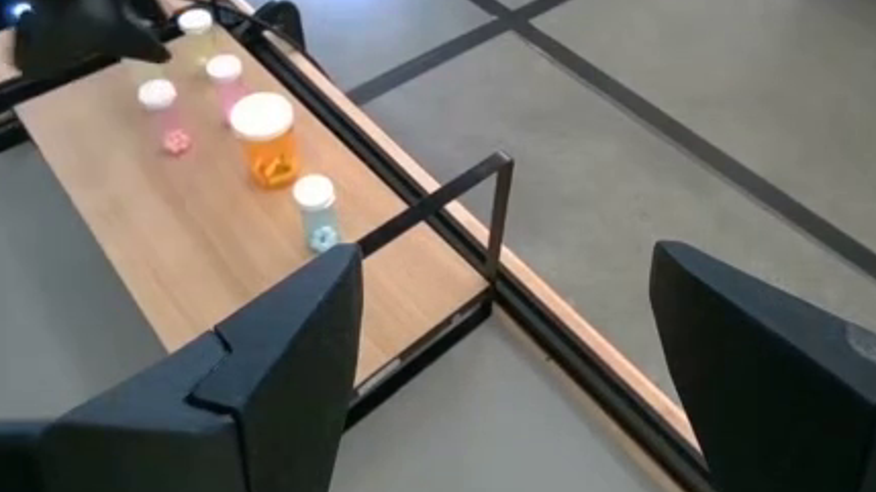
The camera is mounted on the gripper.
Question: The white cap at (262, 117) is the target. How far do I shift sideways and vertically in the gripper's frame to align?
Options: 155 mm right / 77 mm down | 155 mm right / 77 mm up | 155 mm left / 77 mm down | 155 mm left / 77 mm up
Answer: 155 mm left / 77 mm down

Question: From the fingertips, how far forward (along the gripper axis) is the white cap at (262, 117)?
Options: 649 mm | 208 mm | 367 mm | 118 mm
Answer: 367 mm

